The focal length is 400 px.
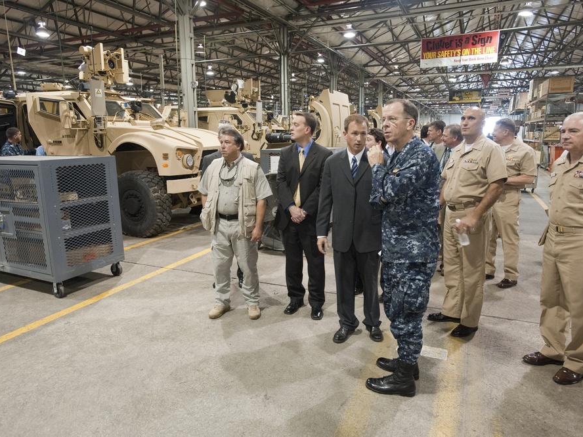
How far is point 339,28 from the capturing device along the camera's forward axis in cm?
1598

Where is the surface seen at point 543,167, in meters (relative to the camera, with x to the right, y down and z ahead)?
(12.15, -2.45, 19.66)

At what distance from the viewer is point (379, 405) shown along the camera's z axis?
261cm

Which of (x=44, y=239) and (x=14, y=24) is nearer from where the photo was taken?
(x=44, y=239)

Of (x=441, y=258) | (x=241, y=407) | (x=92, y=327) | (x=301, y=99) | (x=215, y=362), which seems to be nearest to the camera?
(x=241, y=407)

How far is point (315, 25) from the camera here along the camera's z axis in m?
14.0

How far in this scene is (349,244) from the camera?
3177 mm

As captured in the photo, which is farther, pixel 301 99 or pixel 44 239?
pixel 301 99

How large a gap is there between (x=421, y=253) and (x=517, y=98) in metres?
26.8

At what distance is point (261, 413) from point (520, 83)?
39163 millimetres

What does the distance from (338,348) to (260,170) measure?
5.67 ft

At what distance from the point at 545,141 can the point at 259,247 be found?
14.6m

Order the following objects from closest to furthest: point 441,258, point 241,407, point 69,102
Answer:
point 241,407, point 441,258, point 69,102

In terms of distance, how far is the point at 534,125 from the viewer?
19.5m

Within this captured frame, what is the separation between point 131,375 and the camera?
116 inches

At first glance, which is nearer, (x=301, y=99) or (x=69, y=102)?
(x=69, y=102)

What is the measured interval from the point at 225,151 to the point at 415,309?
6.94 ft

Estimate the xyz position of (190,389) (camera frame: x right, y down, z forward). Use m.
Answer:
(-0.70, 1.18, 2.77)

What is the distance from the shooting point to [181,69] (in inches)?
393

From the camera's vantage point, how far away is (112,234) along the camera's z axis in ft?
16.1

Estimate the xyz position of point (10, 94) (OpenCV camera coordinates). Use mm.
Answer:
(-5062, -2232, 7187)

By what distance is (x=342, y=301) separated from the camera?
3.44 metres

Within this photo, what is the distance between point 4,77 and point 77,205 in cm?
2394
